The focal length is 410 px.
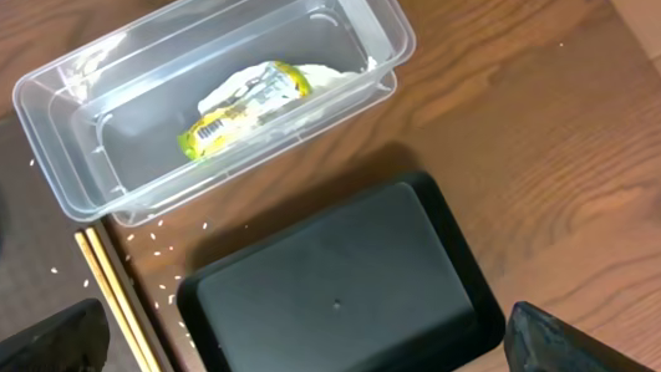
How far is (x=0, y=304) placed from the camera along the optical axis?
375mm

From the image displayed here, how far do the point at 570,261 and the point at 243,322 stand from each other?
34.6 centimetres

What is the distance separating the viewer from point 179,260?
39.9cm

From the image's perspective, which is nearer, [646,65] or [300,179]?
[300,179]

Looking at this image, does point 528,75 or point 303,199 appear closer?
point 303,199

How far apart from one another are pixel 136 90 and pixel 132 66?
0.121 feet

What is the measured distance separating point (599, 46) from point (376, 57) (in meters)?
0.264

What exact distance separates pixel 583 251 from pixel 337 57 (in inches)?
13.03

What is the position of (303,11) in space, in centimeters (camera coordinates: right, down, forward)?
(-3.0, -18.7, 43.3)

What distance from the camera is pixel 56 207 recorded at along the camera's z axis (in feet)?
1.281

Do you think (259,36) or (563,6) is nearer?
(259,36)

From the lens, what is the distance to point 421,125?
0.440 metres

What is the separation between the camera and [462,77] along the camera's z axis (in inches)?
17.76

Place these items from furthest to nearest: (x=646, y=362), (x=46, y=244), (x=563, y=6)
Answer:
(x=563, y=6) → (x=646, y=362) → (x=46, y=244)

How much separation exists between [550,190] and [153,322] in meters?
0.435

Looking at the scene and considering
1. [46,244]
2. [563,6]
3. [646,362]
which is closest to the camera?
[46,244]

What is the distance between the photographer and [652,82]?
472 mm

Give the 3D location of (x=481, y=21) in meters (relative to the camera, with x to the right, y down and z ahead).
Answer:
(0.166, -0.183, 0.461)

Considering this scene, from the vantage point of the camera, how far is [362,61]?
434 mm

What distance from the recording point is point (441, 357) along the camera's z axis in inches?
16.10

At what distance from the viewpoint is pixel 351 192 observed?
425mm

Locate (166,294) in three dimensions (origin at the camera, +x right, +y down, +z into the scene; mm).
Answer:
(-166, 109, 394)

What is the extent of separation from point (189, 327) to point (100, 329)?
31.2 centimetres
